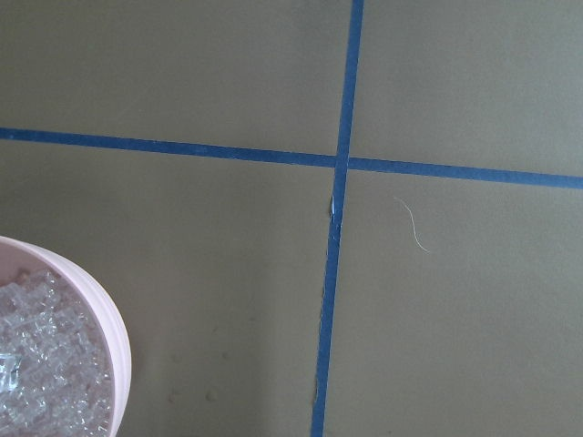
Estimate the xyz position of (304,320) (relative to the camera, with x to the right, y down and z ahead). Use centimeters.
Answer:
(1.0, 8.7, 35.7)

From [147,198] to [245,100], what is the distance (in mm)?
120

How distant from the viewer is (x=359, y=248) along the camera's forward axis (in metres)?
0.357

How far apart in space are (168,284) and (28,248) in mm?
119

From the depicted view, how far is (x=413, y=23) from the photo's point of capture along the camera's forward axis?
36.0 cm

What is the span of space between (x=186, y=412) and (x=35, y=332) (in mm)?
137

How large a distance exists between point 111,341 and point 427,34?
34.2 cm

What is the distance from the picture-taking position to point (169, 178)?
0.364 metres

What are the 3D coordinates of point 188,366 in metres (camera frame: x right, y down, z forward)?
(-0.089, 0.127, 0.359)

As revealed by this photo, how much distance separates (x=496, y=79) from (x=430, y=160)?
0.089 metres

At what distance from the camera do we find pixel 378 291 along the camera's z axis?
1.168 ft

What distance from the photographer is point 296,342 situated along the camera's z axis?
35.7cm

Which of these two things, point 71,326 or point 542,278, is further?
point 542,278

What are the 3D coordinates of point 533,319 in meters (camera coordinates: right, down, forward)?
(0.201, 0.085, 0.351)

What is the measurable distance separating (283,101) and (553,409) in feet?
1.128

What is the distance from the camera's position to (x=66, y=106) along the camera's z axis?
1.208ft

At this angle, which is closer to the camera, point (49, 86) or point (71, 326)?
point (71, 326)

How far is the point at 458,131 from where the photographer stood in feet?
1.171

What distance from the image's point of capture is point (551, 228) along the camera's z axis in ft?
1.157

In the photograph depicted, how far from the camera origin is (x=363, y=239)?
0.357 m
